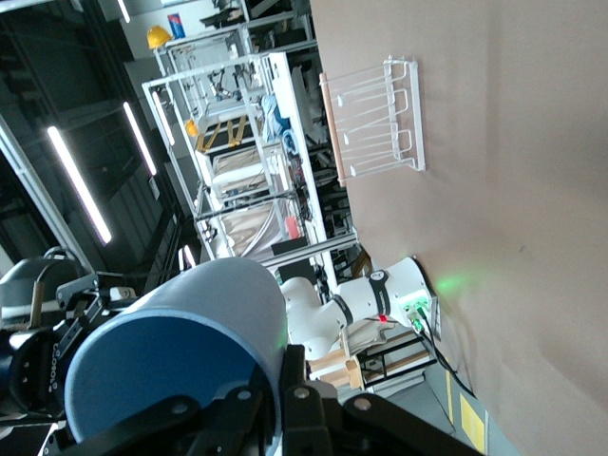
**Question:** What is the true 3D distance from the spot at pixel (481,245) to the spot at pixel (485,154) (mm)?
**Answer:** About 188 mm apart.

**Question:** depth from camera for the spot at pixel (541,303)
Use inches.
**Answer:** The spot at pixel (541,303) sits about 22.8 in away.

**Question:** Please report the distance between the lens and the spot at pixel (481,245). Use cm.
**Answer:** It's about 70.8 cm away.

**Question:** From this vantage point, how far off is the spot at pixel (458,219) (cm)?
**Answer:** Close to 76.9 cm.

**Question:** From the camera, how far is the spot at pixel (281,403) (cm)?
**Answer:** Close to 12.7 cm.

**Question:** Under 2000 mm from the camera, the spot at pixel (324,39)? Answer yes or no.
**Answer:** Yes

